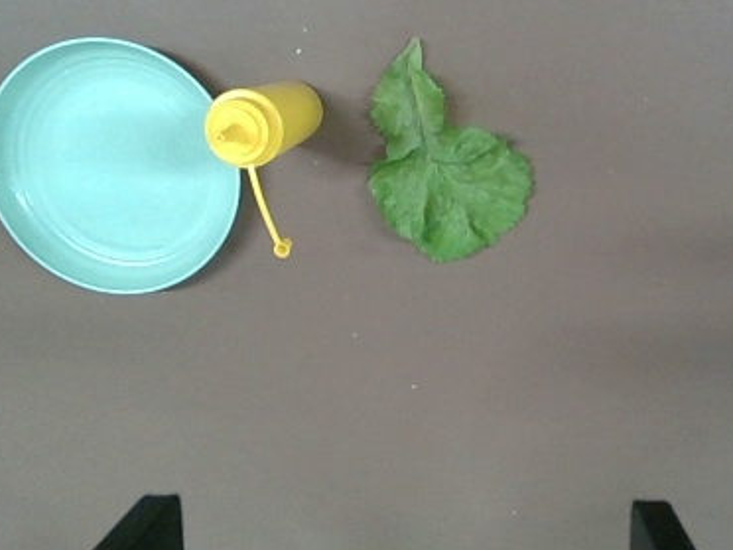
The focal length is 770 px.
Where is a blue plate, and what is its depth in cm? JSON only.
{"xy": [111, 188], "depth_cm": 60.3}
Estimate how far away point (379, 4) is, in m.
0.571
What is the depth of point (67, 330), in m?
0.642
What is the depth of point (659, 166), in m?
0.601
